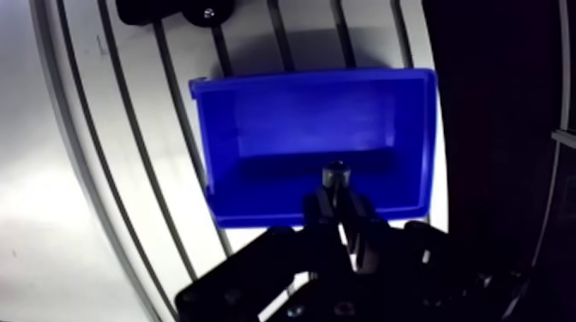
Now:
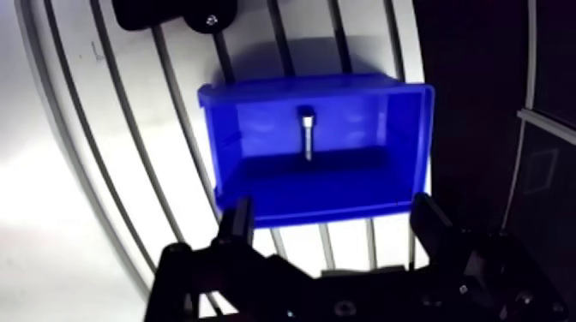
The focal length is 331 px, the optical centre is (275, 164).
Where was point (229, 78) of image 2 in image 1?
[227, 73]
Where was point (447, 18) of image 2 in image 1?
[478, 37]
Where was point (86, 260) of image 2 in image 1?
[85, 258]
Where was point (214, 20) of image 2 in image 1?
[211, 14]
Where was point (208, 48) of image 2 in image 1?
[207, 42]
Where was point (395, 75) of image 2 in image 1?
[404, 71]
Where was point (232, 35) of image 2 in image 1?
[231, 29]
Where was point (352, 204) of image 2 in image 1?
hidden
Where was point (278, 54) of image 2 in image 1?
[277, 48]
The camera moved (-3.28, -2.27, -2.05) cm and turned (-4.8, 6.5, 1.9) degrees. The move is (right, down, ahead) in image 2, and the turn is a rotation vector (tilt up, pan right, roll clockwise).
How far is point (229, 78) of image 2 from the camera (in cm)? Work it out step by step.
Same point in image 1: (227, 73)
Lens distortion: small
With the camera's turn undone = (227, 73) rotated by (4.8, -6.5, -1.9) degrees = (182, 42)
Disparity in x = 182 − 229 = -47 px
Pixels from centre = 182 − 275 = -93 px
Depth = (focal length × move right − pixels from centre × move ahead) ÷ disparity = (331 × (-3.28) − (-93) × (-2.05)) ÷ (-47) = (-1085.68 − 190.65) ÷ (-47) = -1276.33 ÷ (-47) = 27.2 cm
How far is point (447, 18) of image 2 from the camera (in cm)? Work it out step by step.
Same point in image 1: (478, 37)
Lens distortion: too large to triangulate
Depth by eye ≈ 107.4 cm
